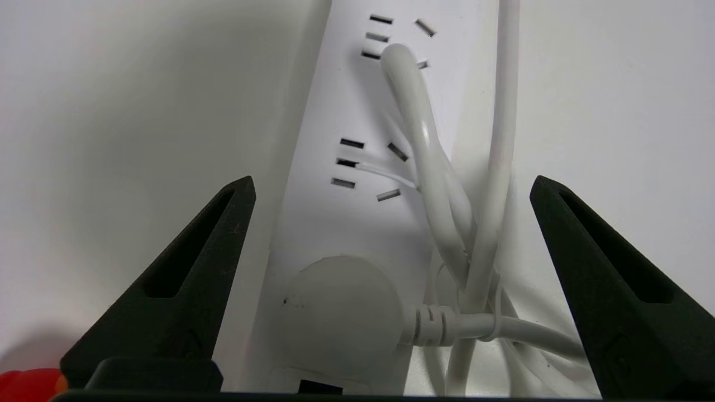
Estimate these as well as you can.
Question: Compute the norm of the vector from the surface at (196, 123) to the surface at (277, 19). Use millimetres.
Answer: Measured point to point, the surface at (196, 123) and the surface at (277, 19) are 64 millimeters apart.

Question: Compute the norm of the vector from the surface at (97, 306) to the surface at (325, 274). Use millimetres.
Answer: Measured point to point, the surface at (97, 306) and the surface at (325, 274) are 116 millimeters apart.

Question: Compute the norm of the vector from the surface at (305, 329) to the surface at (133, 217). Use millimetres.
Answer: Measured point to point, the surface at (305, 329) and the surface at (133, 217) are 111 millimeters apart.

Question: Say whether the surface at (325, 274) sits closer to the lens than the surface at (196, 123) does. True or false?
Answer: True.

